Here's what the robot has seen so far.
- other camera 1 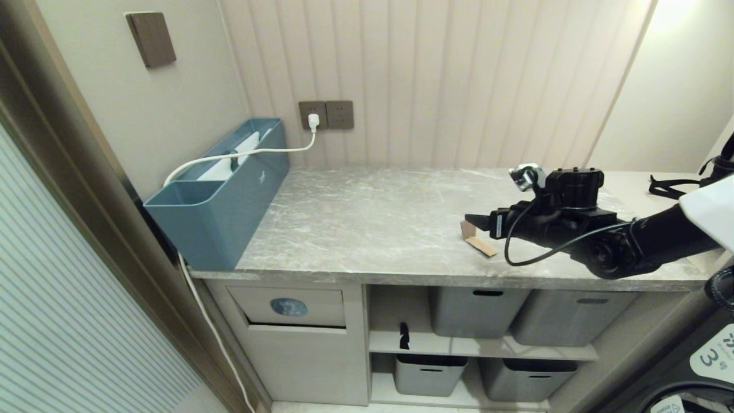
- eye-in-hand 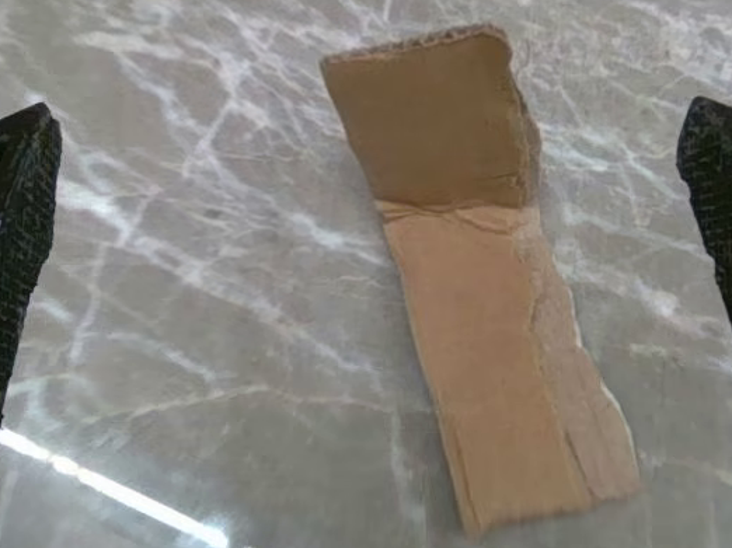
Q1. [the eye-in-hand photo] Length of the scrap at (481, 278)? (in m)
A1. 0.11

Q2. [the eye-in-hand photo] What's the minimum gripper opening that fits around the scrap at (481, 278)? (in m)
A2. 0.04

